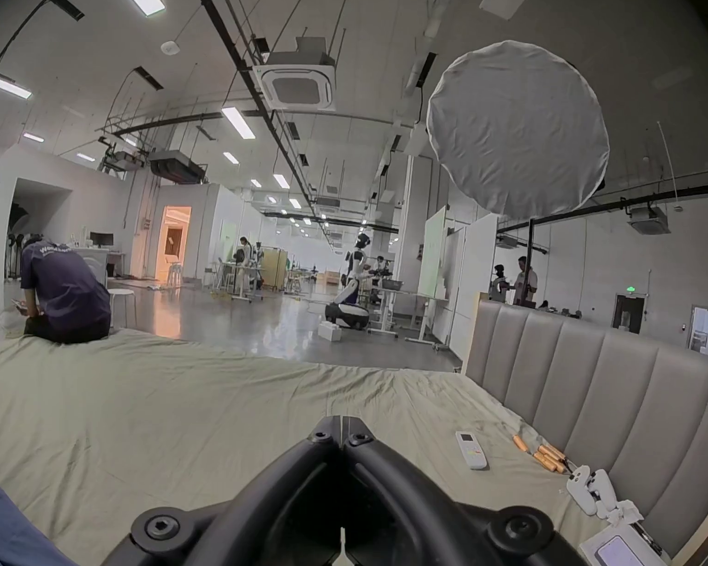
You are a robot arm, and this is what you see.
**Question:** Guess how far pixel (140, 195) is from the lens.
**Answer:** around 18.3 ft

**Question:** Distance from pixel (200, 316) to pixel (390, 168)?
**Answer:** around 20.1 ft

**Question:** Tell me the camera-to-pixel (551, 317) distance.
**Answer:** around 2.1 ft

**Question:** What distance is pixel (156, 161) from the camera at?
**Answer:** around 16.6 ft

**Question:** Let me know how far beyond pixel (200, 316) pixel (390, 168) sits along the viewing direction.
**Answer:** around 11.5 ft

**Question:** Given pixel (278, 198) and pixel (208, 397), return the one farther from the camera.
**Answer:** pixel (278, 198)

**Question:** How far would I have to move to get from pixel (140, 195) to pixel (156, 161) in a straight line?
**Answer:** around 4.2 ft

